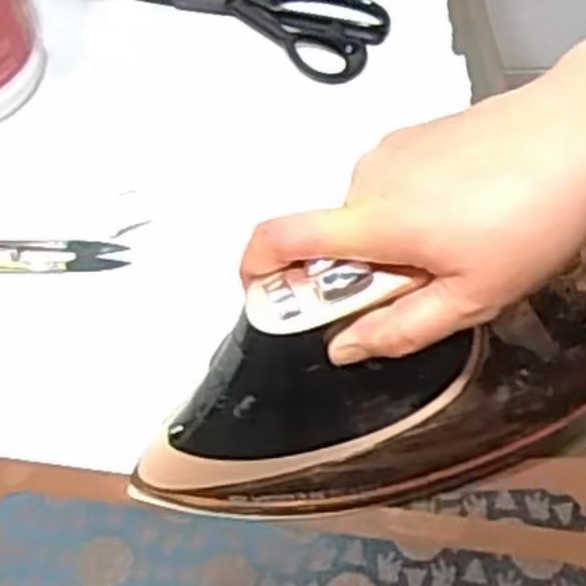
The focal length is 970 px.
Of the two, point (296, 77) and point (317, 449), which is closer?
point (317, 449)

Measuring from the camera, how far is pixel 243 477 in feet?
1.394

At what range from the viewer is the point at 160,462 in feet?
1.418

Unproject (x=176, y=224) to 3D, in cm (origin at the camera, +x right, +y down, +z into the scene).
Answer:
(-7.0, -4.2, 58.3)

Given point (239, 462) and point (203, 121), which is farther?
point (203, 121)

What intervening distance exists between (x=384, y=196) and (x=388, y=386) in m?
0.102

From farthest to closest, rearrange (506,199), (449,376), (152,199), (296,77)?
(296,77), (152,199), (449,376), (506,199)

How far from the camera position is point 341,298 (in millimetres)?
359

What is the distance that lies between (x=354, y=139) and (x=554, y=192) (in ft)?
0.993

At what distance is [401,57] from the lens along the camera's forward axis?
65.9cm

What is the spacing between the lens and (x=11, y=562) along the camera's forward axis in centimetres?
43.5

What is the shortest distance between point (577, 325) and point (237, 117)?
0.918 feet

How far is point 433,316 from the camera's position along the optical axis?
0.352 m

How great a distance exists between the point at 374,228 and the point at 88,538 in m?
0.203

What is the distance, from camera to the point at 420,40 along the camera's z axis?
2.186ft

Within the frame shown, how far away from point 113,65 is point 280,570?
37.9 cm

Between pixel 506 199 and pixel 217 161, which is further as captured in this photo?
pixel 217 161

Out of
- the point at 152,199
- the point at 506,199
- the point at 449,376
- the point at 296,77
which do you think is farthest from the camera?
the point at 296,77

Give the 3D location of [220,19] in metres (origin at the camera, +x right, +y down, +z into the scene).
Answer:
(-0.051, -0.194, 0.678)

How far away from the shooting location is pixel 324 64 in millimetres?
653

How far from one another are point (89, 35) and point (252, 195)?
0.604ft

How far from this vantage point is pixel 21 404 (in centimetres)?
54.5

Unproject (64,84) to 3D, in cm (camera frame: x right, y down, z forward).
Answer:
(-15.3, -14.0, 64.9)
